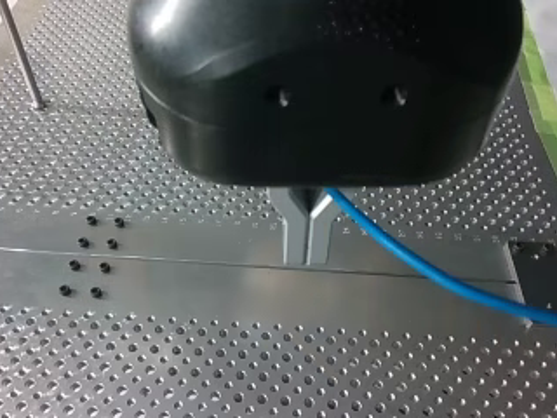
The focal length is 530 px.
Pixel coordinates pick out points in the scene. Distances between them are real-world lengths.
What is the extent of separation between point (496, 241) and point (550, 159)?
167 millimetres

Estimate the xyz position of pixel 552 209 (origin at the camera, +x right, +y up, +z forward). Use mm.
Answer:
(310, -1, 608)

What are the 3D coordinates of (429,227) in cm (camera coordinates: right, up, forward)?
(16.5, -2.0, 58.4)

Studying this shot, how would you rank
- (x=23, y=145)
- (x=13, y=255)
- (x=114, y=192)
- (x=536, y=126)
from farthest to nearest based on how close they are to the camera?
(x=536, y=126) → (x=23, y=145) → (x=114, y=192) → (x=13, y=255)

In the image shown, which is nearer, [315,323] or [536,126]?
[315,323]

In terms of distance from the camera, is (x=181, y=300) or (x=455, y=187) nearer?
(x=181, y=300)

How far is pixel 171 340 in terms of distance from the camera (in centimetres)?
48.0

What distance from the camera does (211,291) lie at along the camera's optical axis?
0.517m

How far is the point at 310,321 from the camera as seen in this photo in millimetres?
499

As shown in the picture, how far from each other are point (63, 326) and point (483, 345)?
388 millimetres

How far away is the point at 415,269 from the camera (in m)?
0.543

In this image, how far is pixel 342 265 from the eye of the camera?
54.4 centimetres

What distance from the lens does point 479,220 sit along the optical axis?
0.593 m

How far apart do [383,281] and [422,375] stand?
0.335 feet

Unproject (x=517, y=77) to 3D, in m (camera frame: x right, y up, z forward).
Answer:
(0.346, 0.190, 0.782)

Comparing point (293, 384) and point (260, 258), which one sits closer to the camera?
point (293, 384)

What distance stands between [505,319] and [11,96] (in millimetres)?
665

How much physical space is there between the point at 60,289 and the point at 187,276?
0.400 feet

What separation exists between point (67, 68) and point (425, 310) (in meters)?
0.590

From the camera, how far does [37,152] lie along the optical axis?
2.107ft

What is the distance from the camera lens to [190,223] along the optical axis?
22.64 inches

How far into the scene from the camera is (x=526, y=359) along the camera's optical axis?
1.576 feet

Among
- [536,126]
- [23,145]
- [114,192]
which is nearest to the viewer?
[114,192]
